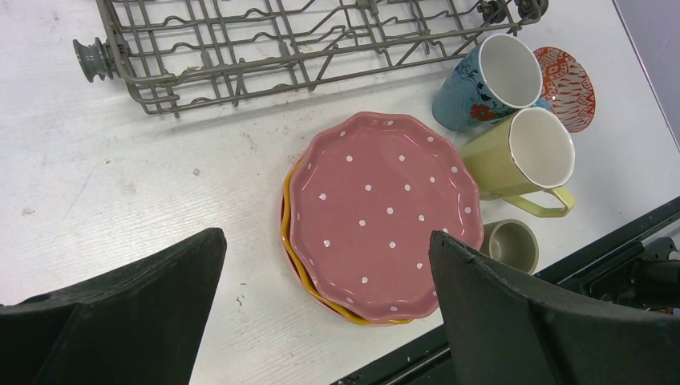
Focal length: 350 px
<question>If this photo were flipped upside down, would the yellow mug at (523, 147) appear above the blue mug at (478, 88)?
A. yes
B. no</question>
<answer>A. yes</answer>
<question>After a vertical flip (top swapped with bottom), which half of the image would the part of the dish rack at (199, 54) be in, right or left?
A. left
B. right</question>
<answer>A. left</answer>
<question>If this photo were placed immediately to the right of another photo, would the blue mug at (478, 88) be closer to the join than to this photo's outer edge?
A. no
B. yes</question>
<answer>A. no</answer>
